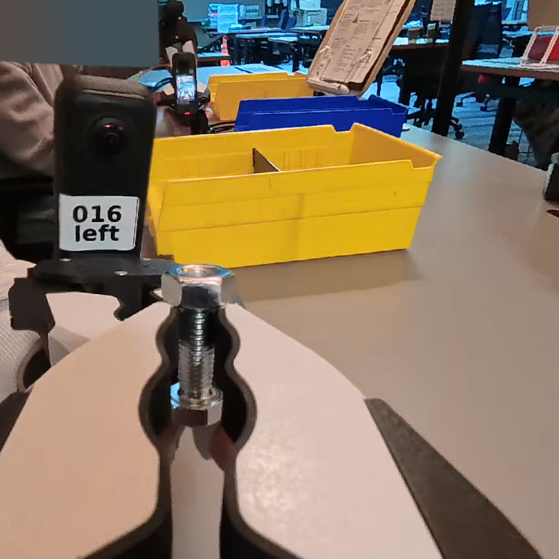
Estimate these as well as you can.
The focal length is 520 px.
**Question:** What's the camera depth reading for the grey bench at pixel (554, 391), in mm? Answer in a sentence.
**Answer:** The range from the camera to the grey bench at pixel (554, 391) is 389 millimeters.

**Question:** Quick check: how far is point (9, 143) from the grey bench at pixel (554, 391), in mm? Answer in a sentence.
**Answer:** The direct distance between point (9, 143) and the grey bench at pixel (554, 391) works out to 963 millimeters.

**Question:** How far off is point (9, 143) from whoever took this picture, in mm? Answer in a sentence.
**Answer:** From the lens, point (9, 143) is about 954 millimeters away.

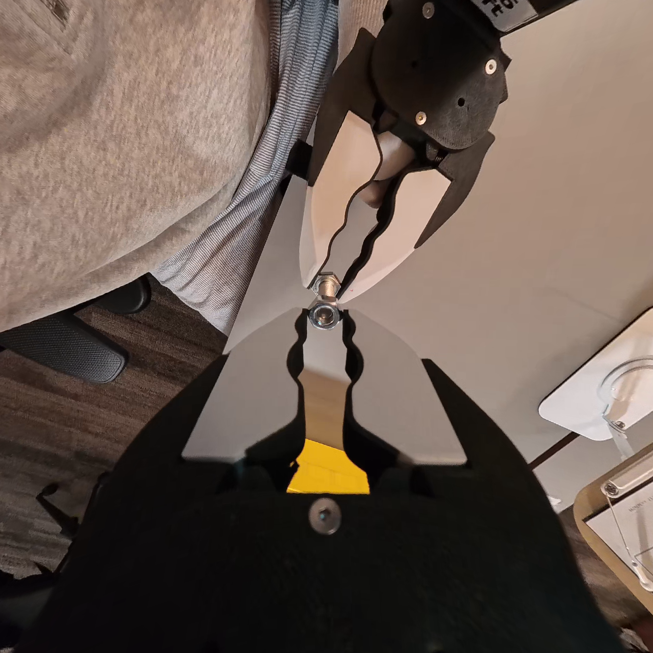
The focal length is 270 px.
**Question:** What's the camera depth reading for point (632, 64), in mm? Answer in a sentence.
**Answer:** The range from the camera to point (632, 64) is 247 millimeters.

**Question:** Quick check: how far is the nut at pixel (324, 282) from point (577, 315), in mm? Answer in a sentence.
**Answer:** The direct distance between the nut at pixel (324, 282) and point (577, 315) works out to 389 millimeters.

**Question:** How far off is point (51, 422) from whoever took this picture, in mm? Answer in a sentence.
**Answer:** From the lens, point (51, 422) is about 1490 millimeters away.

